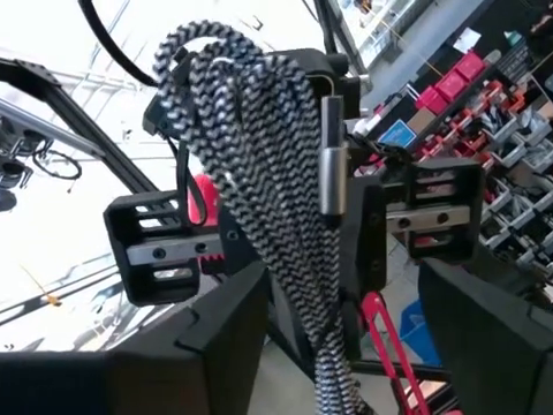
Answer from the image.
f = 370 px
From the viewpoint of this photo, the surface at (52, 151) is 105.4 inches away.
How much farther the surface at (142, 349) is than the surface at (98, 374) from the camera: 0.9 inches.
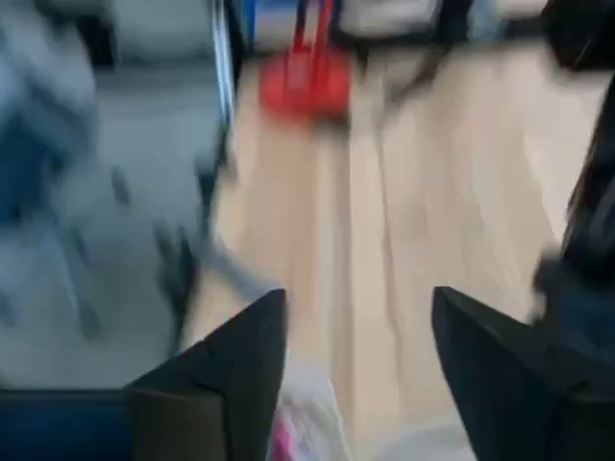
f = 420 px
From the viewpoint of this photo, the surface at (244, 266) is 20.0 inches away.
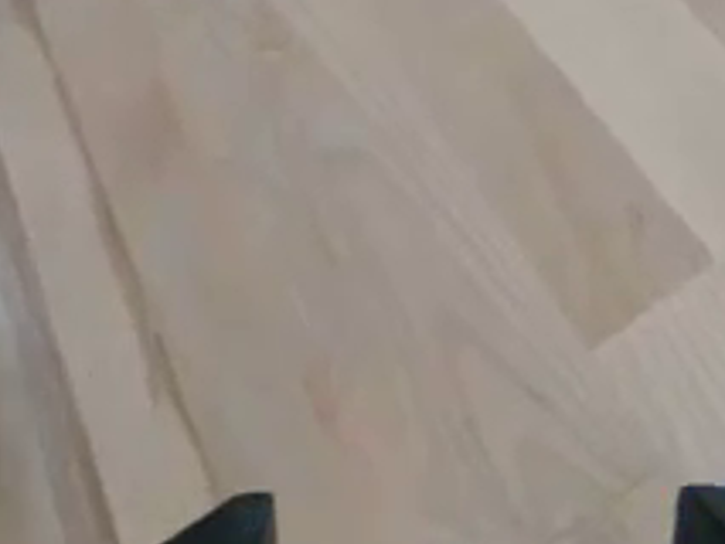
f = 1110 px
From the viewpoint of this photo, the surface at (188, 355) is 17.2 inches away.
